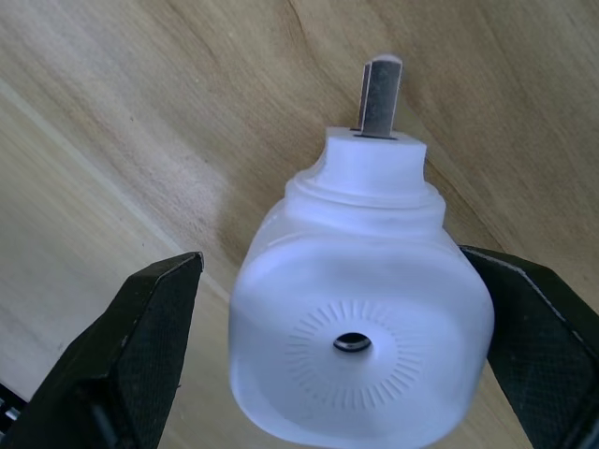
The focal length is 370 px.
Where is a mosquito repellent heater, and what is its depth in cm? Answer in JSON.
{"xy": [361, 340], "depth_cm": 8.0}
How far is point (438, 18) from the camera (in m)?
0.089
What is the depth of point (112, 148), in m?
0.114
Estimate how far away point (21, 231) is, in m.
0.133
